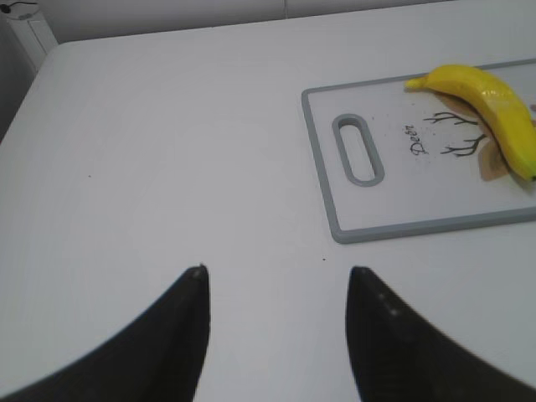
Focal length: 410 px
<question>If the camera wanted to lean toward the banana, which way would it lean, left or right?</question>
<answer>Right.</answer>
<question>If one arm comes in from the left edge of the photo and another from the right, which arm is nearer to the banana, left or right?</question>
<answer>Right.</answer>
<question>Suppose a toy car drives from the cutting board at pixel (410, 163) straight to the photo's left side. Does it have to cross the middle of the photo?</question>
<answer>Yes.</answer>
